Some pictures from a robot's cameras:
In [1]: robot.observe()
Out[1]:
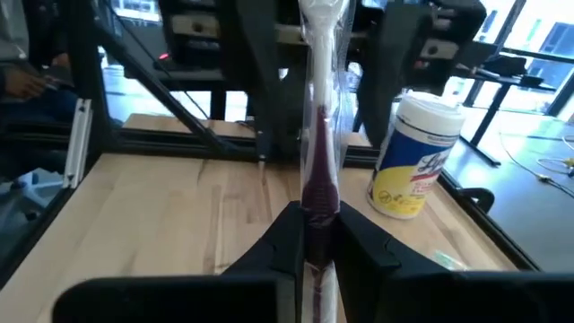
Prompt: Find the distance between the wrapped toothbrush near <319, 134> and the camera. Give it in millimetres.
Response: 89 mm.

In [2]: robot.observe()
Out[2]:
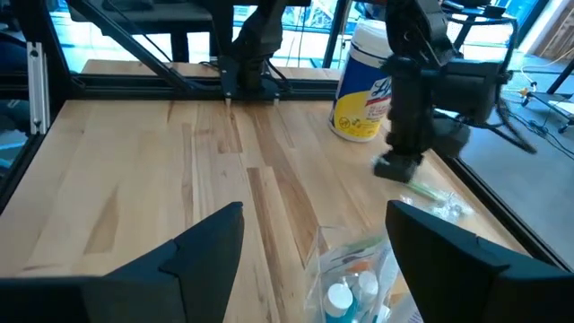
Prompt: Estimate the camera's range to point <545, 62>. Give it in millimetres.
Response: 4074 mm.

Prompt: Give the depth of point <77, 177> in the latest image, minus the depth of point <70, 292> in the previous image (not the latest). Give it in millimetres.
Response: 388 mm.

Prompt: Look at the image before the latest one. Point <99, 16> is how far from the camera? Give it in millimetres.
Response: 445 mm.

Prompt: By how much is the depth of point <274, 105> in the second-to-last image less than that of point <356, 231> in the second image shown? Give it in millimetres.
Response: 299 mm.

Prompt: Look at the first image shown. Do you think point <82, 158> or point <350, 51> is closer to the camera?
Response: Point <350, 51>.

